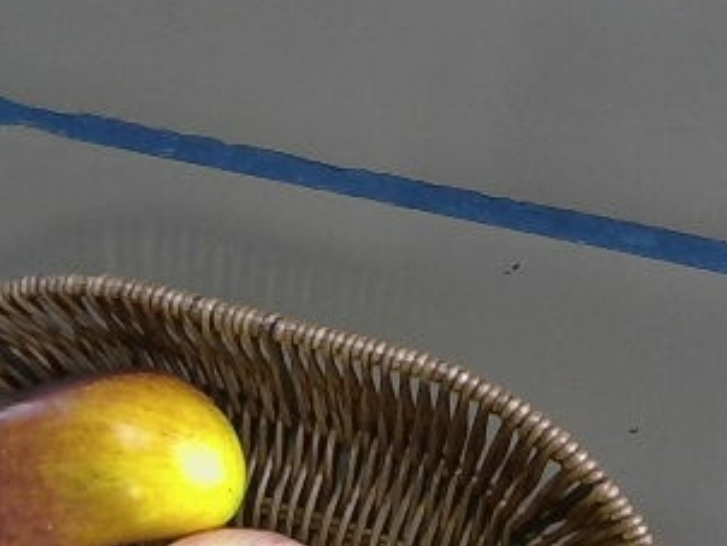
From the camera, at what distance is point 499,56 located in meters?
0.36

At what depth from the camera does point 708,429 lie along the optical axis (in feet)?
1.11

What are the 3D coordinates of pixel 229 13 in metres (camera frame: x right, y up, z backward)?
(-0.046, 0.091, -0.396)

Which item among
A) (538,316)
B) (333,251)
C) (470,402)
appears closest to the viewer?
(470,402)

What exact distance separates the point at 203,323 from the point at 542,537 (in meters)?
0.12

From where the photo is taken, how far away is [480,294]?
1.194ft

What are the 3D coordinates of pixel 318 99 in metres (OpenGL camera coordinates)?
(-0.015, 0.059, -0.384)

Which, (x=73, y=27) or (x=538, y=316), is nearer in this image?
(x=538, y=316)

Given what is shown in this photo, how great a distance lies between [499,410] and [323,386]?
0.06 metres

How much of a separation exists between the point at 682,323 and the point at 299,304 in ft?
0.42

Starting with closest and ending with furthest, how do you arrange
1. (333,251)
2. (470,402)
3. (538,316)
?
(470,402)
(538,316)
(333,251)

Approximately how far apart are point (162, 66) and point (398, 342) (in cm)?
13.0

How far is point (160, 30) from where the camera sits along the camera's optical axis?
40.4 cm

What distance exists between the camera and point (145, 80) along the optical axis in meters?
0.41

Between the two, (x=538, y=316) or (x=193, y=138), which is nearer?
(x=538, y=316)

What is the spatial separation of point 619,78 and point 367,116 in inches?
3.40

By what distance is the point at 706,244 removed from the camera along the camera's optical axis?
0.34m

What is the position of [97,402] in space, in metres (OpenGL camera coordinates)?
(-0.077, -0.038, -0.343)

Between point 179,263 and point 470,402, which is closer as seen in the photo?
point 470,402

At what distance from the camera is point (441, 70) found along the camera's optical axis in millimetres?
370

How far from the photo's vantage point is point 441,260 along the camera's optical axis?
36.9 centimetres

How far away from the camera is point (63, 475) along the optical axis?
339 mm

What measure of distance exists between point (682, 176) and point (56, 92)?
225 mm
